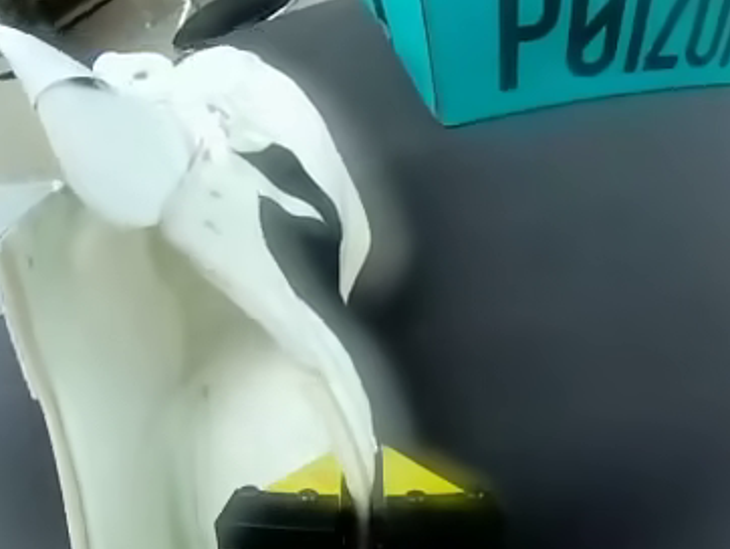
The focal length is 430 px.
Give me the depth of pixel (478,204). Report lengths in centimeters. That's 27.6 cm.
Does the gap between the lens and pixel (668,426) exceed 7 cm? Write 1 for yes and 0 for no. 1
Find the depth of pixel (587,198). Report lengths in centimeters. 26.2 cm from the camera.
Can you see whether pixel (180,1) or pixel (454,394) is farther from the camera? Pixel (180,1) is deeper.
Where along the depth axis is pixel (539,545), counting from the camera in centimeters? Approximately 17.2 cm.
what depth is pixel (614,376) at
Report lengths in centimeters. I'd estimate 20.5 cm.
